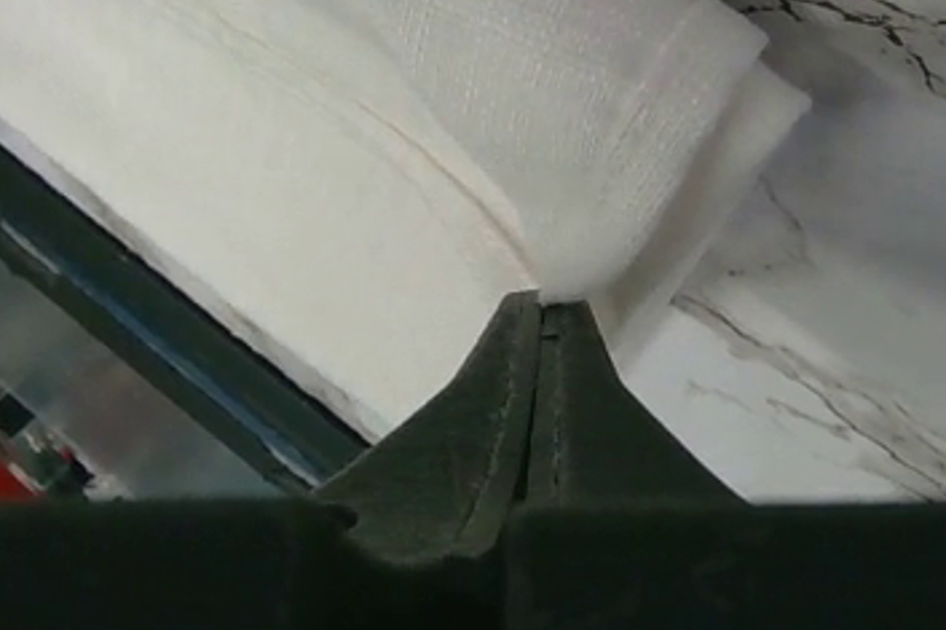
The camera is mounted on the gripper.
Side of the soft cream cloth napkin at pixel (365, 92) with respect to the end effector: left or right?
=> The soft cream cloth napkin at pixel (365, 92)? left.
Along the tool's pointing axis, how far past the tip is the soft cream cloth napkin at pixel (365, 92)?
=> Around 1.7 in forward.
